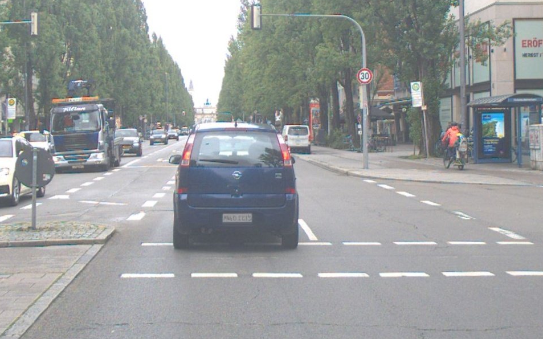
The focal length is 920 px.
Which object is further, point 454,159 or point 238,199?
point 454,159

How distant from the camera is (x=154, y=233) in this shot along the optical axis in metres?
14.2

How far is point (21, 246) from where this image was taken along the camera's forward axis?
12.5 m

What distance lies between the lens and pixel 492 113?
3866 cm

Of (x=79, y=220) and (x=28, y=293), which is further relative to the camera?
(x=79, y=220)

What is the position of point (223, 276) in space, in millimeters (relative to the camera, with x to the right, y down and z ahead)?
(-533, 1102, 10086)

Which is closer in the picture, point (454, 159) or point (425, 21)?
point (454, 159)

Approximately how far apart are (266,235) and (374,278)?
2520 millimetres

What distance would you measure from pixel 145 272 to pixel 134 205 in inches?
369

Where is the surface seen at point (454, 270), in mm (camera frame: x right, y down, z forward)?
(2078, 1090, 10621)

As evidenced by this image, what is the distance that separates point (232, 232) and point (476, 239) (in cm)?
418

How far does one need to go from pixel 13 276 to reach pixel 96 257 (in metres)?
1.63

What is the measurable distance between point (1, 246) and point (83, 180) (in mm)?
19744

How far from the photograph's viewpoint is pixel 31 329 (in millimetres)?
7190

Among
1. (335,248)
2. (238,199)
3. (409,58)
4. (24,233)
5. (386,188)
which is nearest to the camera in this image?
(238,199)

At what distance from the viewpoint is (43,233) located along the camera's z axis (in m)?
13.5

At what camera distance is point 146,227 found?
15155 millimetres

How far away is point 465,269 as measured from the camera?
10.7m

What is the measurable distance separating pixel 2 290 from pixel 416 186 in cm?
1890

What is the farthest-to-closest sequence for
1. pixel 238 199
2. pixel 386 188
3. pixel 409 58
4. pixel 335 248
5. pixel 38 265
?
pixel 409 58
pixel 386 188
pixel 335 248
pixel 238 199
pixel 38 265

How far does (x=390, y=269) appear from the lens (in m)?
10.5

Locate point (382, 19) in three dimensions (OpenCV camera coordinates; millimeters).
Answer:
(5525, -7143, 45734)

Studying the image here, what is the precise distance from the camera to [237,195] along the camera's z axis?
11.5m
